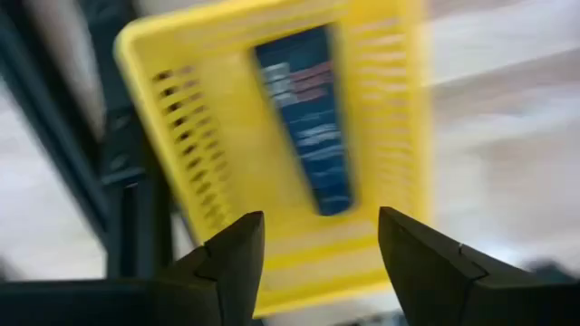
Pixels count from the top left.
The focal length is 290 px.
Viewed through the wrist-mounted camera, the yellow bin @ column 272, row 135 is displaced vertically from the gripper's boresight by 0.012 m up.
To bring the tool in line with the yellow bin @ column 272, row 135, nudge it left.
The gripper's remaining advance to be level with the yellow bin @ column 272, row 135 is 0.079 m.
